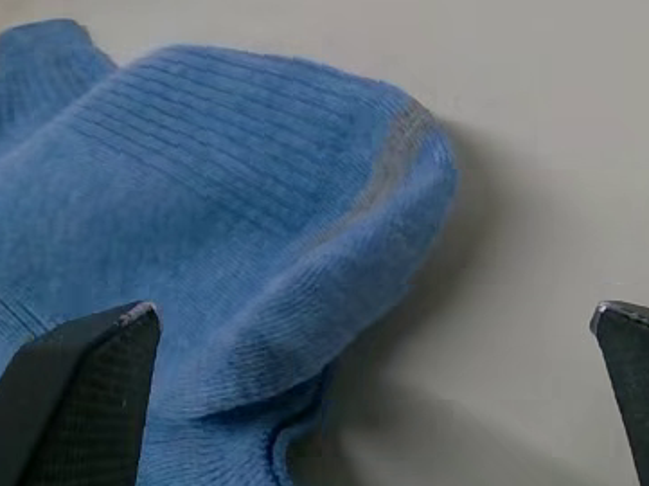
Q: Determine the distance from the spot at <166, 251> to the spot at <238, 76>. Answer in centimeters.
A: Roughly 4.3 cm.
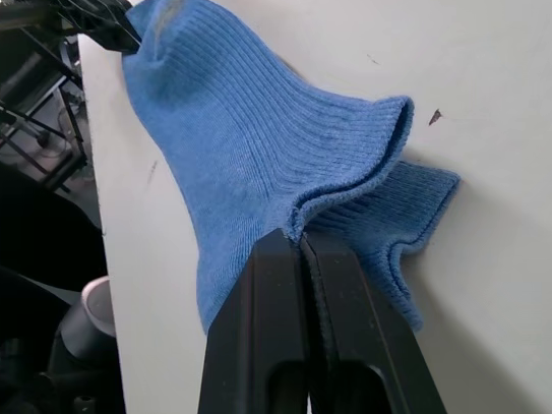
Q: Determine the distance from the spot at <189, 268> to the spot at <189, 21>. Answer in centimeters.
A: Roughly 12.7 cm.
